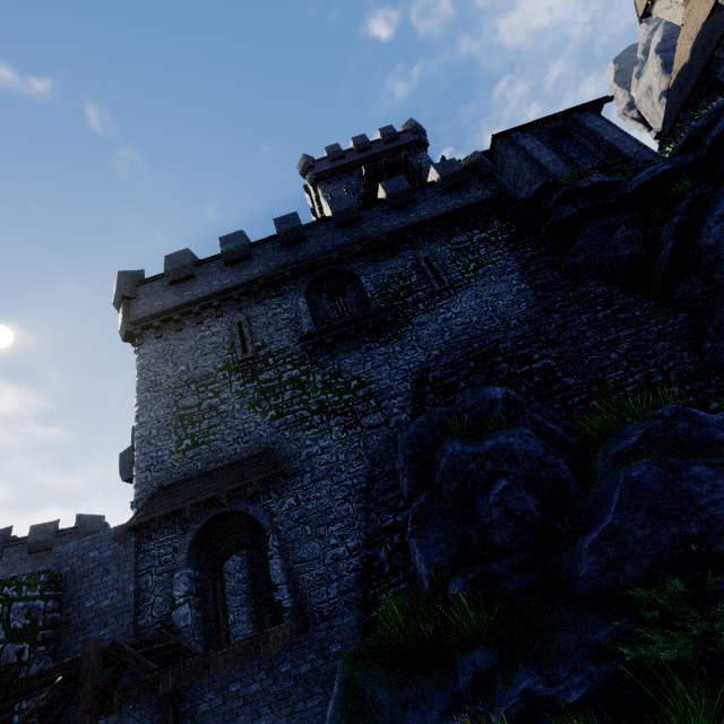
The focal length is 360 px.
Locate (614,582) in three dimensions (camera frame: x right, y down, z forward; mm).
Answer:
(4357, 3792, 6238)

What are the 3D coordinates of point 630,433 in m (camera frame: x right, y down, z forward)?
(6.11, 1.63, 8.23)

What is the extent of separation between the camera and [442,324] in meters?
15.4

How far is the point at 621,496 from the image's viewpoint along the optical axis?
22.0 feet

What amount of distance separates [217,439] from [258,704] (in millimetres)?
8167

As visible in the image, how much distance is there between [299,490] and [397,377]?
5.61m

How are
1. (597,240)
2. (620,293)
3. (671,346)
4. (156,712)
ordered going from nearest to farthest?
(156,712) < (671,346) < (620,293) < (597,240)

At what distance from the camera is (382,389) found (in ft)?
46.8

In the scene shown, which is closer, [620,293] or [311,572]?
[311,572]

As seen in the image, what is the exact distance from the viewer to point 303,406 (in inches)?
567

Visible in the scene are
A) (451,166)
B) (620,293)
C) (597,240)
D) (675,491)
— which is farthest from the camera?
(451,166)

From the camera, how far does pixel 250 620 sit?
1537cm

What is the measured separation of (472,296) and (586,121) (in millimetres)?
13983

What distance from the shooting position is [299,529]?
12133 millimetres

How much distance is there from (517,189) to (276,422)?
18747 millimetres

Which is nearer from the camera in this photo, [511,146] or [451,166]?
[451,166]

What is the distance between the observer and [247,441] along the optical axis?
14000mm

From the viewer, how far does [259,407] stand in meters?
14.7

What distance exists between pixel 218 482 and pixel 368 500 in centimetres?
533

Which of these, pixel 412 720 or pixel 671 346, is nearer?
pixel 412 720

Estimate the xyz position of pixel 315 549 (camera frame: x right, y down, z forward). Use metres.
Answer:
(-1.53, 6.09, 11.77)

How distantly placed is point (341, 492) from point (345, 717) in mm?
6412

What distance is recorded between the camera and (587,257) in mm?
15258
